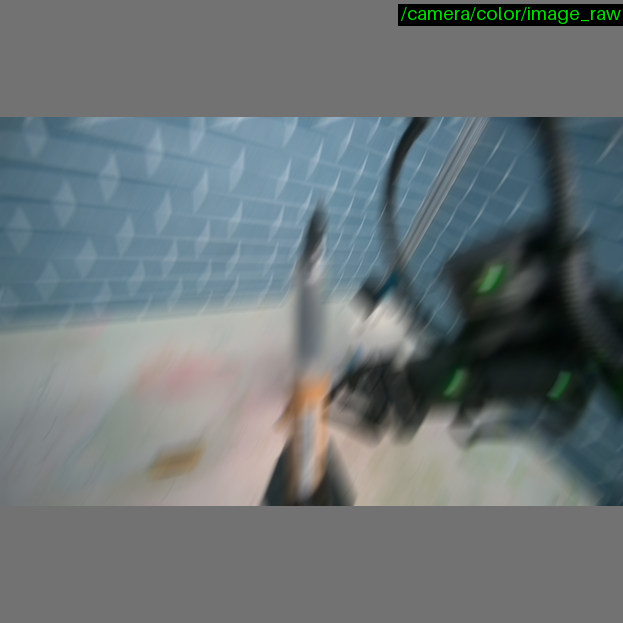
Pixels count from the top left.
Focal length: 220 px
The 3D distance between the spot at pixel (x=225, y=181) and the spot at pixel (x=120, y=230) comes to 8 in.
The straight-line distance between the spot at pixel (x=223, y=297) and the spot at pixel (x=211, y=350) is 6 in.
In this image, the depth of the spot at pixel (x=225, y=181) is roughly 15 in.
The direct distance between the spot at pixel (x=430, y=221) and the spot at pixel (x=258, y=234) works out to 21 in.
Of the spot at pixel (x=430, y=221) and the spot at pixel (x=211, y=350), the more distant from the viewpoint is the spot at pixel (x=430, y=221).
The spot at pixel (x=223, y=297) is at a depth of 22 in.
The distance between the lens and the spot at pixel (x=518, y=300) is 5 in.
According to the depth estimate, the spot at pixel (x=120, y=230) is 15 in from the camera.
